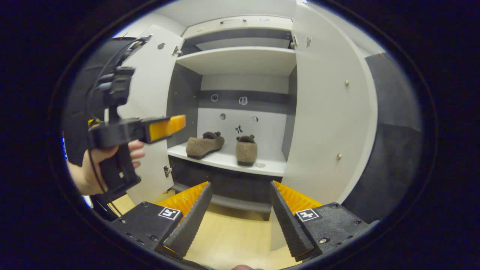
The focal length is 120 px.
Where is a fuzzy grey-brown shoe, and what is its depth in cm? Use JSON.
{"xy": [247, 150], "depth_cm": 37.0}
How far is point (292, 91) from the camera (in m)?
0.445
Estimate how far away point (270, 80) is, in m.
0.542
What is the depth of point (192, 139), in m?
0.362
